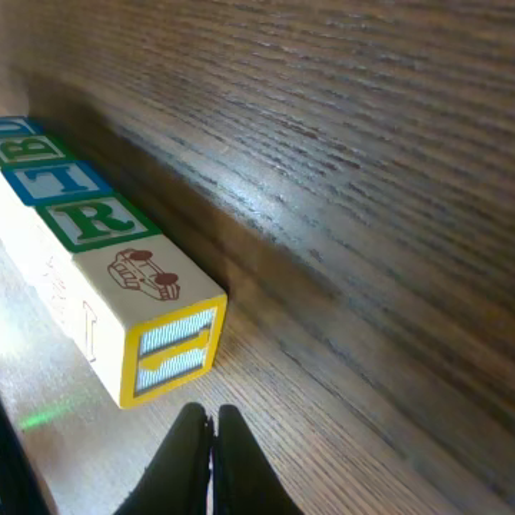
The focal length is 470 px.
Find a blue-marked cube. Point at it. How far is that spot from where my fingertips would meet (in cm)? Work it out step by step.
Where the fingertips would meet: at (206, 426), depth ~ 9.5 cm
Blue-marked cube: at (63, 180), depth ~ 15.4 cm
Ahead = object depth - fingertip depth = 15.4 - 9.5 = 5.9 cm
Right of the fingertips ~ -4.8 cm
Down from the fingertips ~ -6.0 cm
Total distance = sqrt(ahead**2 + right**2 + down**2) = sqrt(5.9**2 + (-4.8)**2 + (-6.0)**2) = 9.7 cm
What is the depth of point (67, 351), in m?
0.239
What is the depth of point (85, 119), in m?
0.166
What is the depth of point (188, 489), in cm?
6.1
